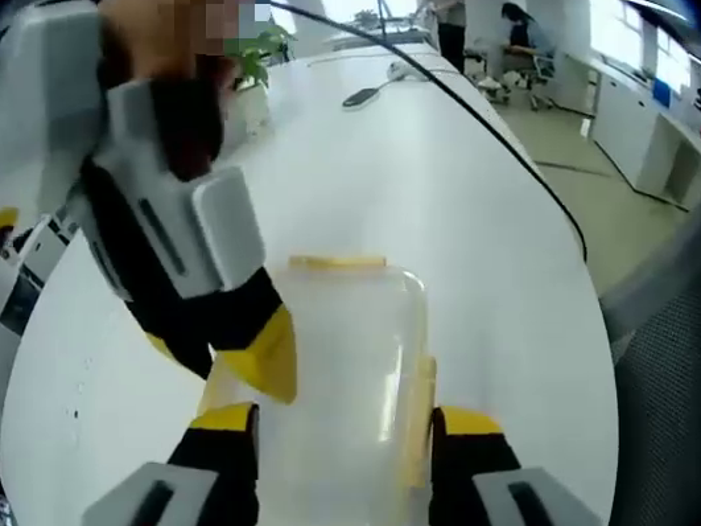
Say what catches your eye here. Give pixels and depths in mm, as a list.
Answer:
- table (458, 202): 287 mm
- yellow latch (338, 264): 181 mm

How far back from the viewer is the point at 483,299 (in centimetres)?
21.1

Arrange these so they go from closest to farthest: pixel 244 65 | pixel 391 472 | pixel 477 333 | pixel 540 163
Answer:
pixel 391 472, pixel 477 333, pixel 244 65, pixel 540 163

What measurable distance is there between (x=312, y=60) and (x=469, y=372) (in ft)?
4.971

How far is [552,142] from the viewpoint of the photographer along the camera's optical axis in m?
1.962

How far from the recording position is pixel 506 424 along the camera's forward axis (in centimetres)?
14.6

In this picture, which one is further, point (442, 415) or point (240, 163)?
point (240, 163)

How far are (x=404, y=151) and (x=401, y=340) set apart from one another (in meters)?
0.278

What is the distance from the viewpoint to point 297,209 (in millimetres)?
325

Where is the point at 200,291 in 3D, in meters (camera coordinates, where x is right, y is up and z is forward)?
(-0.044, -0.008, 0.073)

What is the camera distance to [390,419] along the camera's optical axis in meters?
0.167

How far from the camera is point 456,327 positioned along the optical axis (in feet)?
0.661

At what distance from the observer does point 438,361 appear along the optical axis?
18.8 cm

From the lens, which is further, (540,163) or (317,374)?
(540,163)

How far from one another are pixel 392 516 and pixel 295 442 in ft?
0.288

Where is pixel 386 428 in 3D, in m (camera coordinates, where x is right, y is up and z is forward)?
(0.024, -0.111, 0.163)

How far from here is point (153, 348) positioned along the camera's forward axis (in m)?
0.237

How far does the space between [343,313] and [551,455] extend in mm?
203
